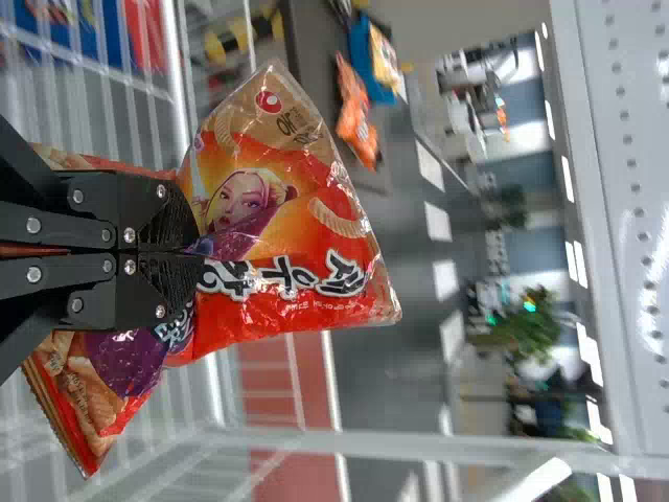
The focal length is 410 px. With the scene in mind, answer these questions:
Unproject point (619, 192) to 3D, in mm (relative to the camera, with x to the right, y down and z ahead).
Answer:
(183, -36, 267)

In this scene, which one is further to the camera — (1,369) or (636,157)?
(636,157)

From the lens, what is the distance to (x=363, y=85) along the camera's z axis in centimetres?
143.7

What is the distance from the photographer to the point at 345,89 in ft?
4.275

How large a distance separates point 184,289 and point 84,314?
0.163 ft

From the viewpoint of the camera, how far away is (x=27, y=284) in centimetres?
9.6

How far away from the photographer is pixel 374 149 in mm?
1406

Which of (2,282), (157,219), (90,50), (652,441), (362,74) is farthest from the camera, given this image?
(362,74)

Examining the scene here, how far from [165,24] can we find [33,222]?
407 mm

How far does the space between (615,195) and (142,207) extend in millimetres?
280

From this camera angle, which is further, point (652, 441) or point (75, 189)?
point (652, 441)

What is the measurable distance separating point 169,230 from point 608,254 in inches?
10.54

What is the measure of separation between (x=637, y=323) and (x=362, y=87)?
1302mm

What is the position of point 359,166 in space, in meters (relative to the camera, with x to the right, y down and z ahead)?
(0.068, -0.280, 1.410)

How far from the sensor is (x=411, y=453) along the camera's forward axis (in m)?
0.323

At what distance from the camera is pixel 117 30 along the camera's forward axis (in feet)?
1.301

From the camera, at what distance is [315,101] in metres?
1.153

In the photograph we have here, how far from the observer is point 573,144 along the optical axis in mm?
276

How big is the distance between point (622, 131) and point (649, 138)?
0.052ft

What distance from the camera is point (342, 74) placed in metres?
1.304

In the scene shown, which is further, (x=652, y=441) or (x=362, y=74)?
(x=362, y=74)

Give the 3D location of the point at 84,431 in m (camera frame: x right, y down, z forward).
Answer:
(-0.155, 0.112, 0.248)

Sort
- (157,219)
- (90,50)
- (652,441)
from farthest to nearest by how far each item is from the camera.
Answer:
(90,50) > (652,441) > (157,219)
